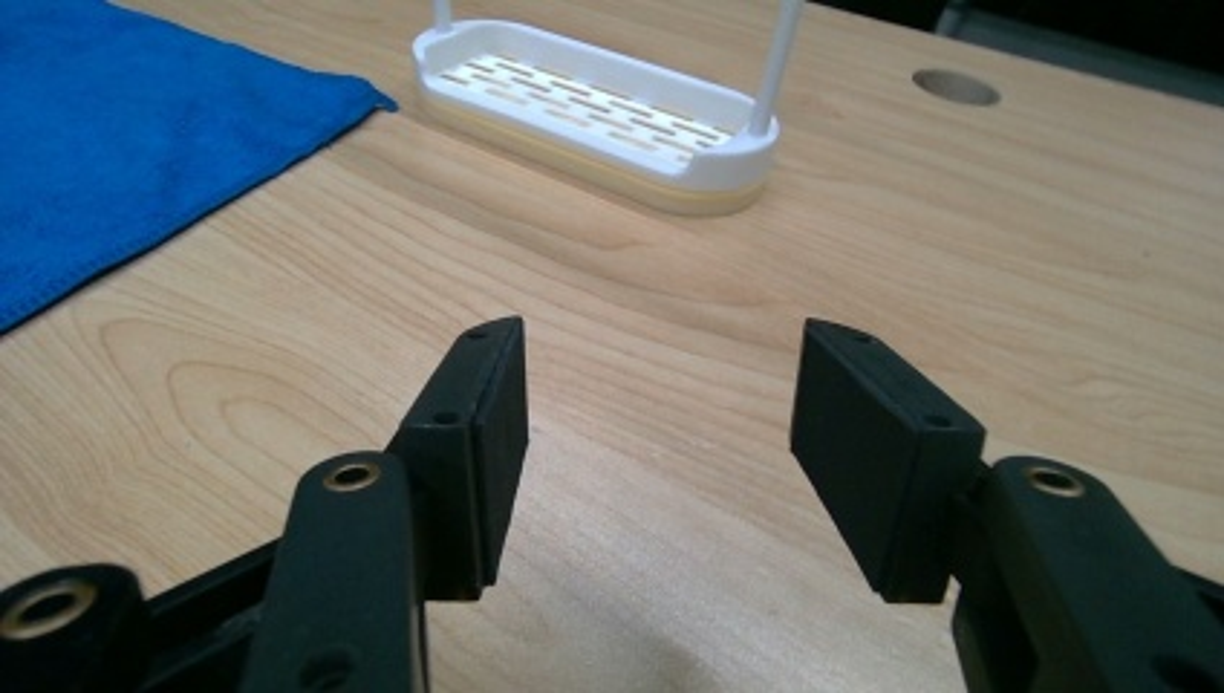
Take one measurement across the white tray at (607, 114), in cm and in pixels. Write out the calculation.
Real span ≈ 14.6 cm
Edge pixels: (428, 108), (775, 108)
Apparent span = 775 − 428 = 347 px
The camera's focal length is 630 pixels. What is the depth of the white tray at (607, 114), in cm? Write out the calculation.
Distance from the camera = focal length × real span / apparent span = 630 × 14.6 / 347 = 26.5 cm
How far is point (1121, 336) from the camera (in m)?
0.21
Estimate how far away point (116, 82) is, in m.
0.27
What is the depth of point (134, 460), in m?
0.15
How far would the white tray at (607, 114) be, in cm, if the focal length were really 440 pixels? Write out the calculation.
Distance from the camera = focal length × real span / apparent span = 440 × 14.6 / 347 = 18.5 cm
